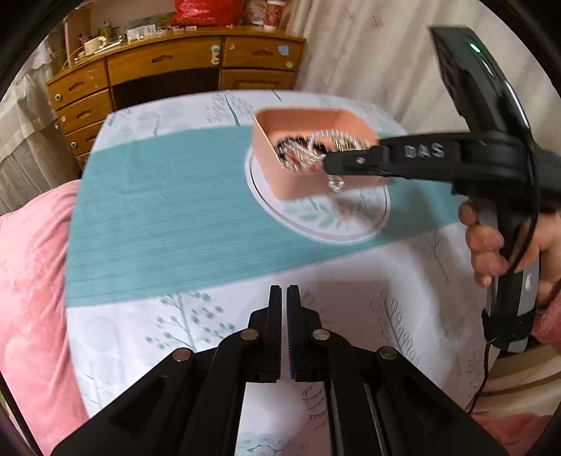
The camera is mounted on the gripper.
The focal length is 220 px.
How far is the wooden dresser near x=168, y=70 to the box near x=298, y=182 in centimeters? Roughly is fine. 86 cm
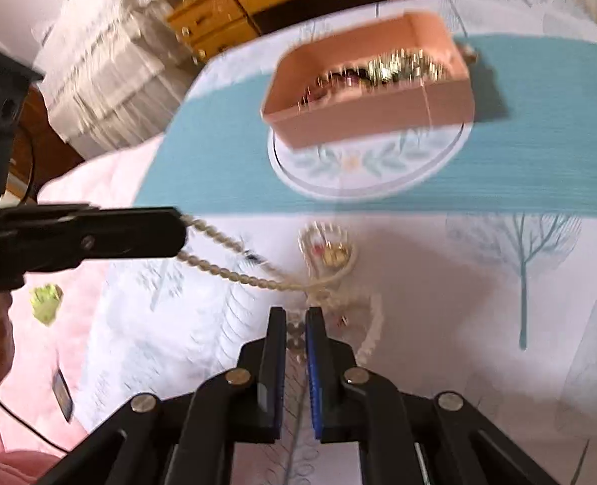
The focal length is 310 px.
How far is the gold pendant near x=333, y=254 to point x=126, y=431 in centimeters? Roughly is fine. 17 cm
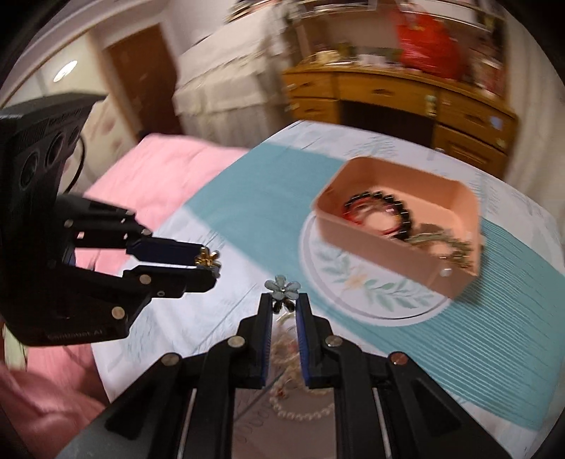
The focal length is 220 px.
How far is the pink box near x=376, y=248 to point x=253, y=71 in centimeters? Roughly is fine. 129 cm
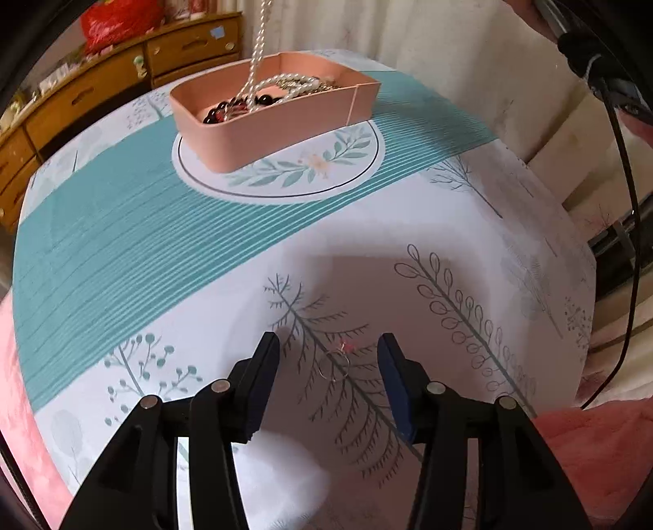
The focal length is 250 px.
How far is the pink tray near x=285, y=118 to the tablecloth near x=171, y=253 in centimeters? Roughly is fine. 12 cm
